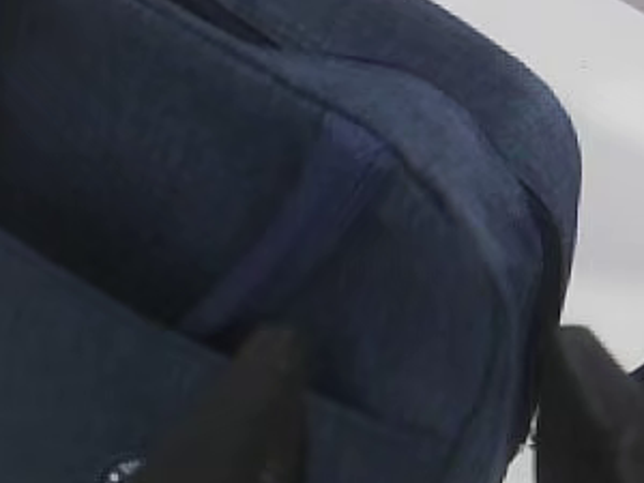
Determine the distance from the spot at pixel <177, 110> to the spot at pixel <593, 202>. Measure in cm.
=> The distance is about 42.2 centimetres.
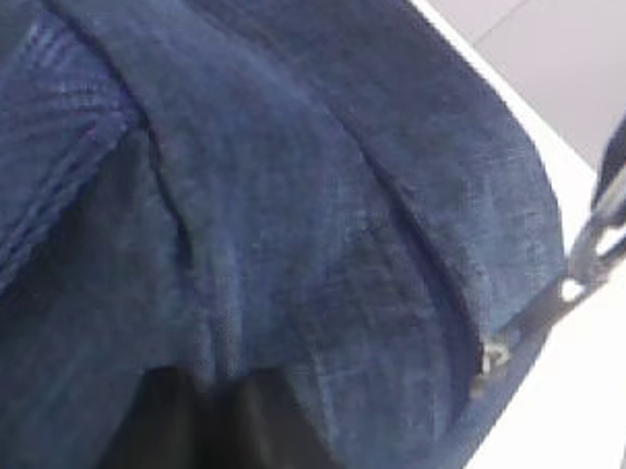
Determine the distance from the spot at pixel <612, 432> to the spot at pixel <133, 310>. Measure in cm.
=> The distance is about 51.1 centimetres.
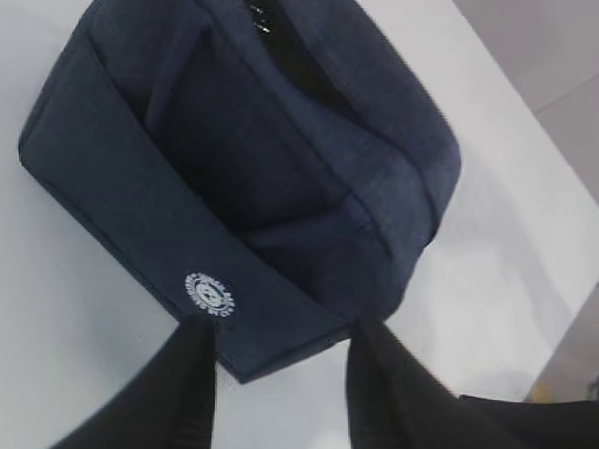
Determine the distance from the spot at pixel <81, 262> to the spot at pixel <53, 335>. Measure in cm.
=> The distance is about 5.0 centimetres.
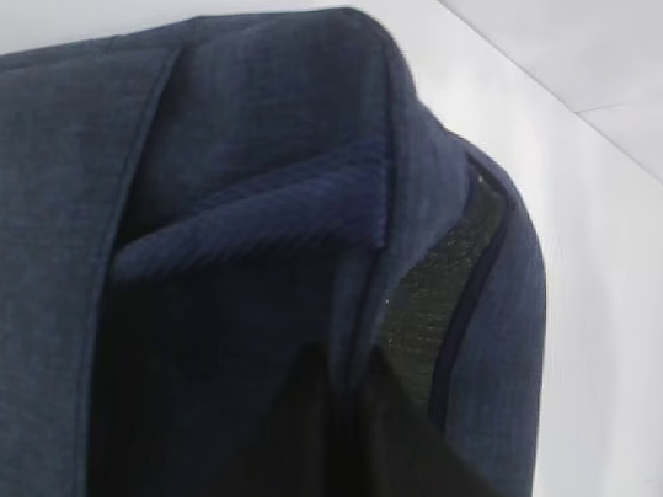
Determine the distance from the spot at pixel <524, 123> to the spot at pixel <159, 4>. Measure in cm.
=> The distance is about 31.9 centimetres.
